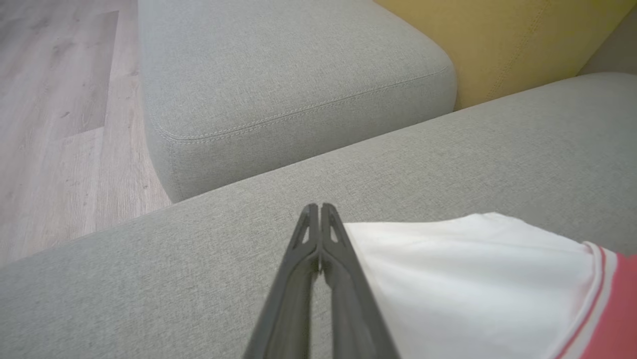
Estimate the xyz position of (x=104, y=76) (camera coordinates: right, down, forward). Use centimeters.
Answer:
(-91.6, -44.2, 102.1)

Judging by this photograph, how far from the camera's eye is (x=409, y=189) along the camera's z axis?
0.221 metres

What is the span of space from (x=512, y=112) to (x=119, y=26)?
186.6cm

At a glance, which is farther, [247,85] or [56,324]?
[247,85]

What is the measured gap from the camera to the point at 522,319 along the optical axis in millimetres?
149

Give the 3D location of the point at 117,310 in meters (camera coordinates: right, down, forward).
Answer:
(-0.141, 0.092, 0.161)

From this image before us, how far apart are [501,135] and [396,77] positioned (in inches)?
7.67

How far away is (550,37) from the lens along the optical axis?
39.5cm

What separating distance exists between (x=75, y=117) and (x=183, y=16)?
0.720m

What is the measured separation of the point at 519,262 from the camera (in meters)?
0.168

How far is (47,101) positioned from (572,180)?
1515mm

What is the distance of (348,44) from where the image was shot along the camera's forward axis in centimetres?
42.2

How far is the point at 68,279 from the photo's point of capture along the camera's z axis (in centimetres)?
18.2

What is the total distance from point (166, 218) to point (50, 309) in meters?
0.102

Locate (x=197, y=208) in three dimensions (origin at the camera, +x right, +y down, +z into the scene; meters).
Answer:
(-0.115, 0.028, 0.230)

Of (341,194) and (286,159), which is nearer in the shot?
(341,194)

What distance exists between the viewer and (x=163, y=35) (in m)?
0.455

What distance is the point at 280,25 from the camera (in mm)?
443

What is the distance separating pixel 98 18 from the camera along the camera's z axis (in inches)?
55.95

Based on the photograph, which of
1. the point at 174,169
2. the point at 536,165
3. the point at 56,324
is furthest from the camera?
the point at 174,169

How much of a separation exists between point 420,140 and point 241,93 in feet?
0.809

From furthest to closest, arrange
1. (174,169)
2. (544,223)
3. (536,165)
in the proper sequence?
(174,169) > (536,165) > (544,223)
